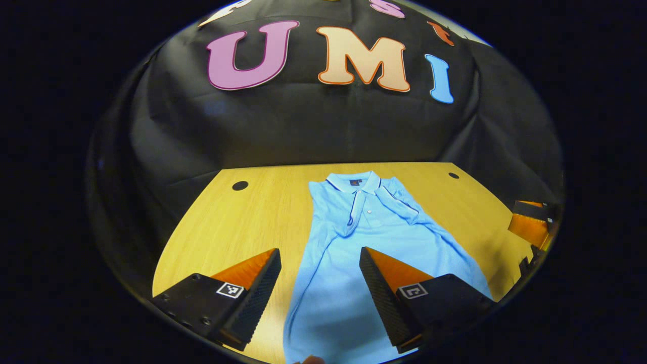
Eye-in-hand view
The distance from the camera to pixel (385, 122) is 0.49 m.
From where the picture was taken, pixel (448, 249) is about 0.23 m away.
Between pixel (206, 107) and pixel (351, 261), the lens is nearest to pixel (351, 261).
